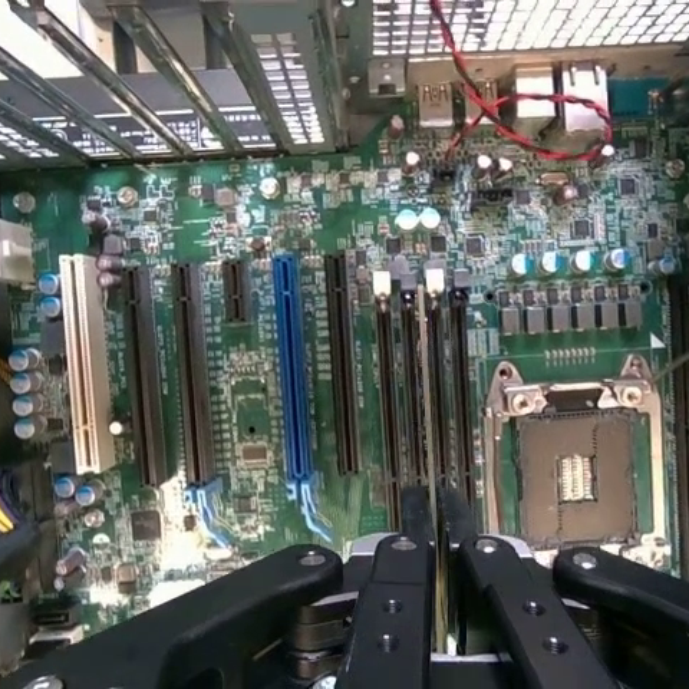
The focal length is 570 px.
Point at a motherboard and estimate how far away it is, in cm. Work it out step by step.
Location: (279, 343)
Edges: (16, 392), (670, 323)
Apparent span = √((670 - 16)² + (392 - 323)²) = 658 px
Physical span ≈ 27.2 cm
Distance = focal length × physical span / apparent span = 570 × 27.2 / 658 = 23.6 cm
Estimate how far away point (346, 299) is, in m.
0.23
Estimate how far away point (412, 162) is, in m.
0.22
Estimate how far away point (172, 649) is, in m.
0.08
